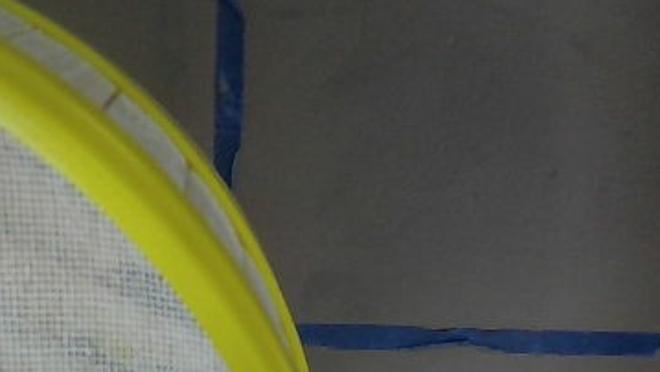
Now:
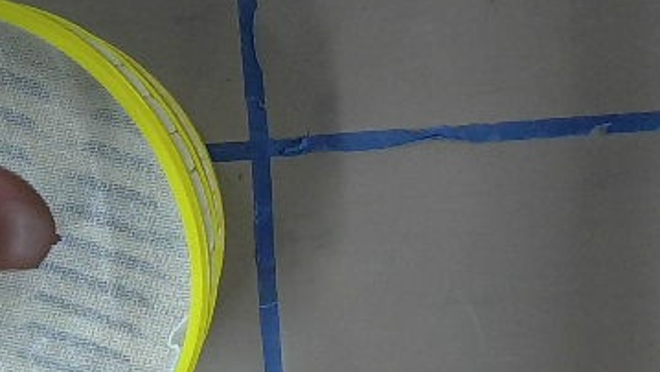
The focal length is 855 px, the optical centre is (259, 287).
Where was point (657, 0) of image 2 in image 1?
out of view
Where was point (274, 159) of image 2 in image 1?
hidden
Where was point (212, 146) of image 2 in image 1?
hidden
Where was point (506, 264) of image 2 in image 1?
out of view
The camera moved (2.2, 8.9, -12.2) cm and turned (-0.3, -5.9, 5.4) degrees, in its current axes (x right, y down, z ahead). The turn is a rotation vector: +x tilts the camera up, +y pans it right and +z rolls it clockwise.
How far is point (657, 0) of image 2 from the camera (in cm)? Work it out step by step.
Match in image 1: out of view, so can't triangulate
Depth ≈ 43.3 cm
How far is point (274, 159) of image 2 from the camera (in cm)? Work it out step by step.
Match in image 1: hidden, so can't triangulate
Depth ≈ 45.1 cm
